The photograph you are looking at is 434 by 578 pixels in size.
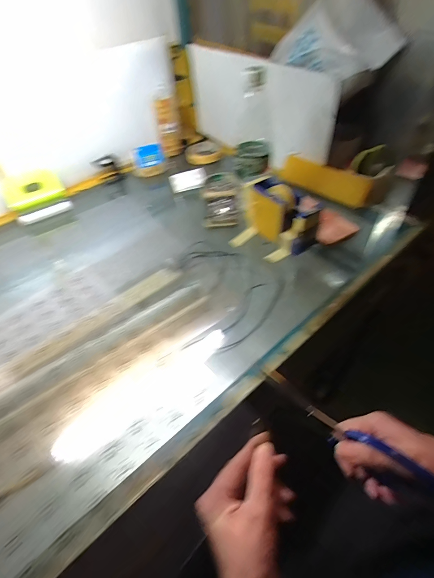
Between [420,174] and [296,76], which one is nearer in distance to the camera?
[296,76]

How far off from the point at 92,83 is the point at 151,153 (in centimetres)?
18.0

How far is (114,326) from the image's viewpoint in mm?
417

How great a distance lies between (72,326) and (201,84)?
674 mm

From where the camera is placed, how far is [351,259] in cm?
69.7

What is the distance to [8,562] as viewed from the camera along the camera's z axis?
258 millimetres

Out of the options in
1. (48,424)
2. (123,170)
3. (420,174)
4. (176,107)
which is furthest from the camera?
(176,107)

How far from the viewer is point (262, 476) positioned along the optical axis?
0.895ft

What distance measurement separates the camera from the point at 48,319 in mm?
438

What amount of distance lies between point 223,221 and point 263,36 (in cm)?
56.2

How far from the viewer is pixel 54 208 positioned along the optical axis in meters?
0.642

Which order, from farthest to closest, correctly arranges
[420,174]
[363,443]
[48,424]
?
[420,174]
[48,424]
[363,443]

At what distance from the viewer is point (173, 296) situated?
1.398 ft

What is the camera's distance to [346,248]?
0.690 m

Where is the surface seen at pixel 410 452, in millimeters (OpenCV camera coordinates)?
(177, 150, 272)

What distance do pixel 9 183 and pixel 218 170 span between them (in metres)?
0.459

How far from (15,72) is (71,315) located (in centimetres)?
56.8

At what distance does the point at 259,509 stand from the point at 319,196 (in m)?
0.548

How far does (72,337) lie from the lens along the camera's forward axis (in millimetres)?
411

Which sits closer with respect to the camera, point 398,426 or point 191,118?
point 398,426

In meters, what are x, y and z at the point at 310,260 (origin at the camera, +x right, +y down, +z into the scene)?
(0.233, -0.071, 0.745)

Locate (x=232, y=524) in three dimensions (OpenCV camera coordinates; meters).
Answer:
(0.013, 0.198, 0.250)

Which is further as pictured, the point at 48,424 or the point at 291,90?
the point at 291,90
